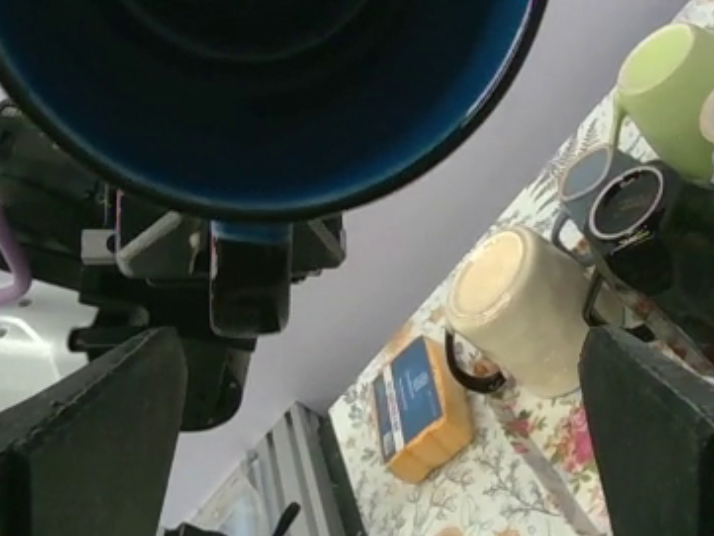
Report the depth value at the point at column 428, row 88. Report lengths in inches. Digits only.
5.8

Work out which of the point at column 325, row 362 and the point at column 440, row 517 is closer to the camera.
point at column 440, row 517

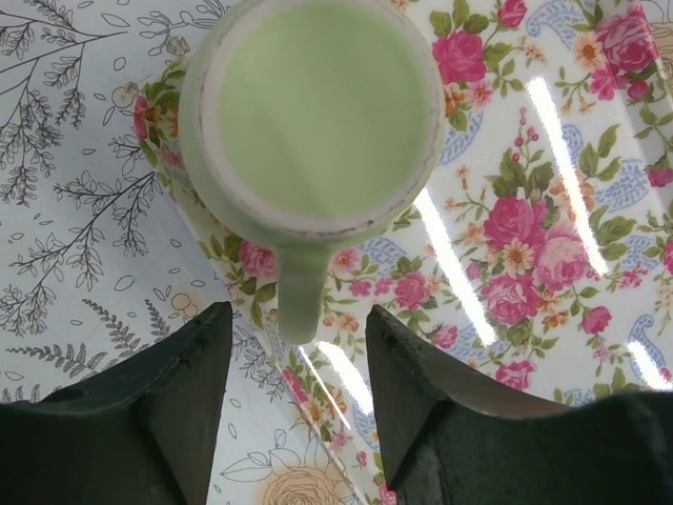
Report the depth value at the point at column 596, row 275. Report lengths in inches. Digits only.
9.2

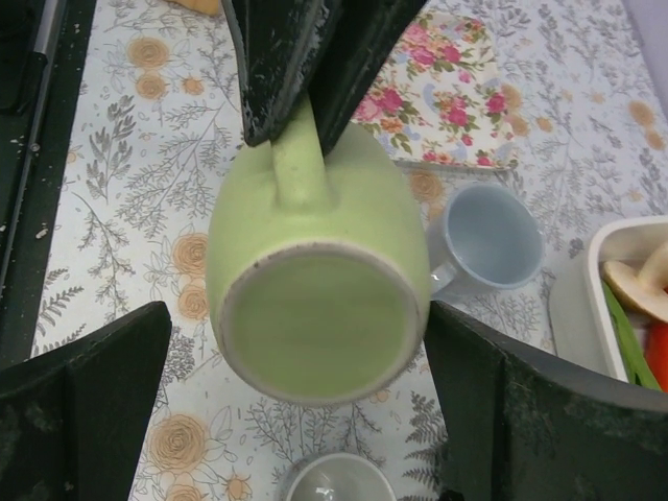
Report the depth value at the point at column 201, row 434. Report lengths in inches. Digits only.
12.8

